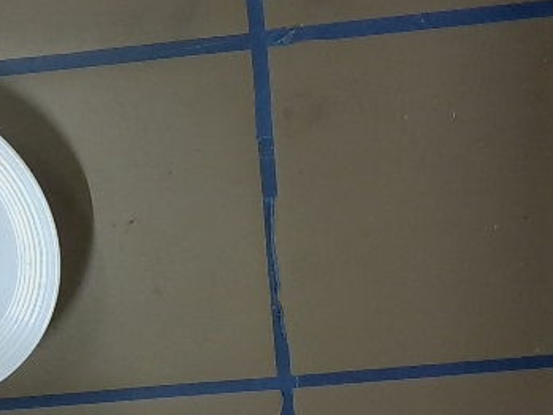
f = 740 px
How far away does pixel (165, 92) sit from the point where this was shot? The depth is 45.7 cm.
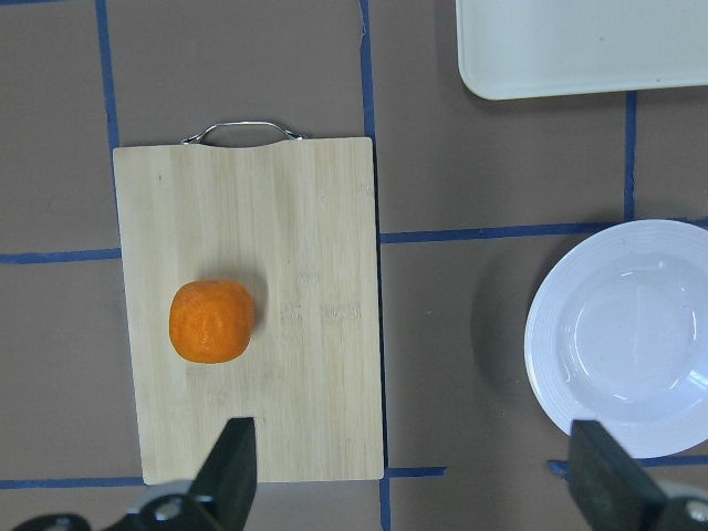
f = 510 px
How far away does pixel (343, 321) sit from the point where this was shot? The depth is 49.4 cm.
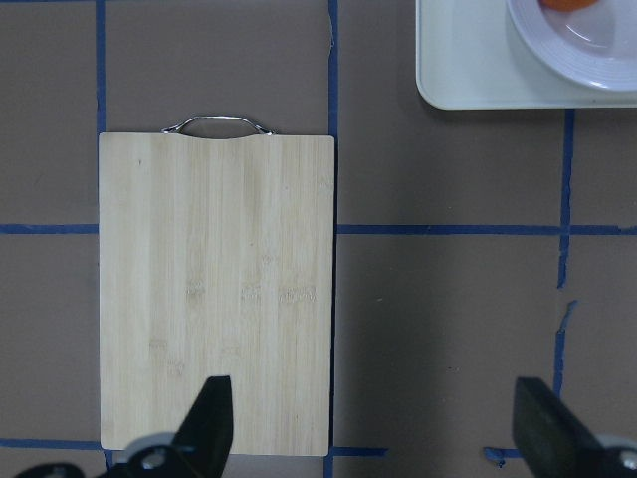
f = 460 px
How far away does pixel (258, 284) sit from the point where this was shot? The depth is 47.7 cm.
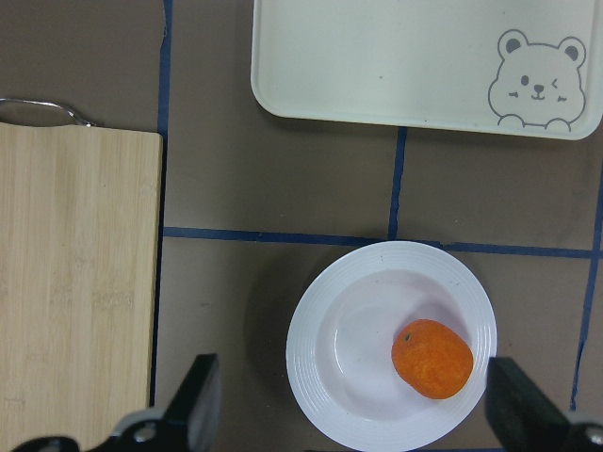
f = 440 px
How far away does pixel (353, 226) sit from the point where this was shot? The depth is 46.0 cm.
